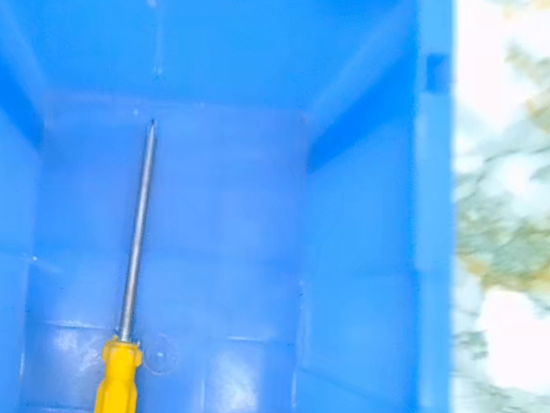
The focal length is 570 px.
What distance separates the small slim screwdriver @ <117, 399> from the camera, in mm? 225 millimetres
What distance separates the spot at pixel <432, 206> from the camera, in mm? 182 millimetres
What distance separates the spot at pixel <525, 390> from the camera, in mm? 310 millimetres
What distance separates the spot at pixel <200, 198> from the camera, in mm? 265 millimetres
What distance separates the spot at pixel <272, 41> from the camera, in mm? 221 millimetres
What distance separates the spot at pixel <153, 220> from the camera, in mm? 257 millimetres
